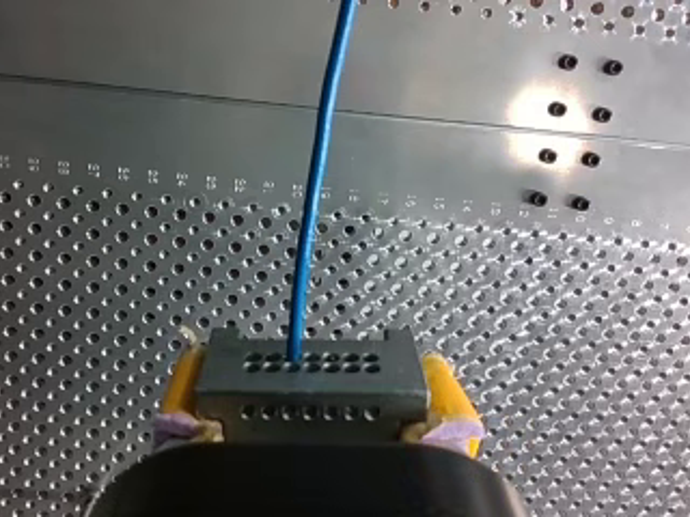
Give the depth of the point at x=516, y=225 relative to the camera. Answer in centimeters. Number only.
46.7
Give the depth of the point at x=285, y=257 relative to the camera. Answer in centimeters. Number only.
46.3
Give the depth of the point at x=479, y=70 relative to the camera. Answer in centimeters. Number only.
43.5
